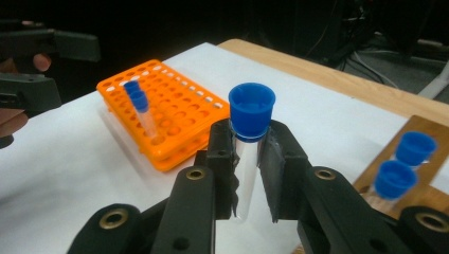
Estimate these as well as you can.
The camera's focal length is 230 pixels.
Query: Going sideways from the left border of the picture to the blue cap near (396,178), would the path cross the blue-capped tube near (251,96)'s horizontal position?
a. yes b. no
Result: a
Query: Which fits the blank to make this true, farther from or closer to: 'the blue-capped tube near (251,96) is ___ the camera than the blue cap near (396,178)'?
a. farther from b. closer to
Result: b
Query: Would the blue-capped tube near (251,96) take up more of the picture if it were relocated to the blue cap near (396,178)'s position?
a. yes b. no
Result: b
Query: Suppose the blue-capped tube near (251,96) and the blue cap near (396,178) trade spots. Would the blue-capped tube near (251,96) then be the one farther right in the image?
a. yes b. no
Result: a
